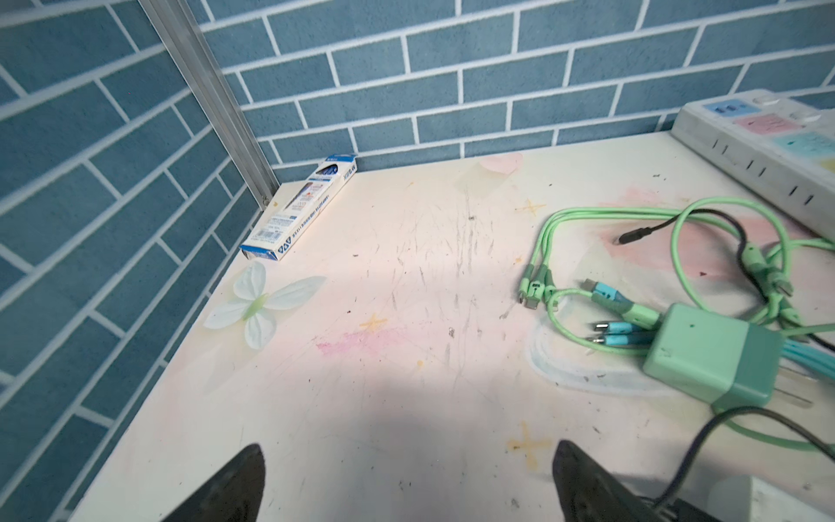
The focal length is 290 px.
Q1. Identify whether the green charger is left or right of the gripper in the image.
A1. Right.

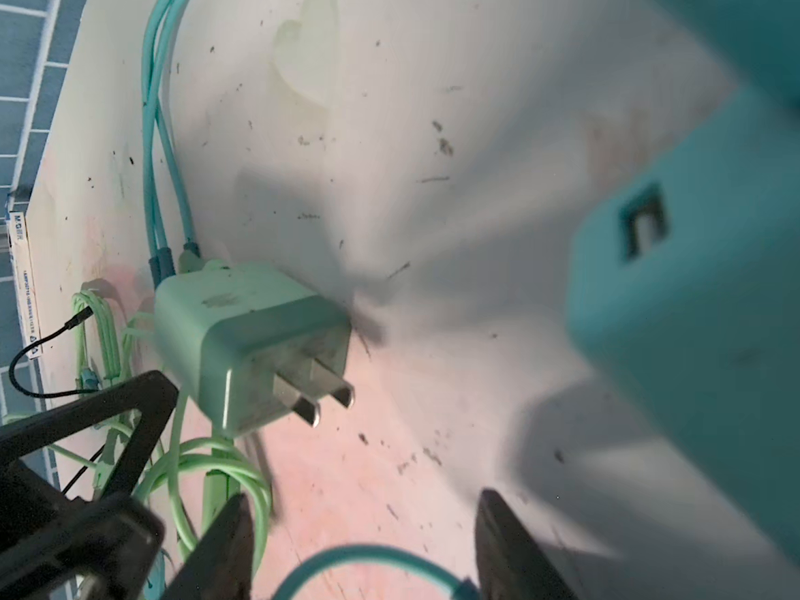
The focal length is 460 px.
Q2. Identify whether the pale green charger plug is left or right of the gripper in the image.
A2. Left.

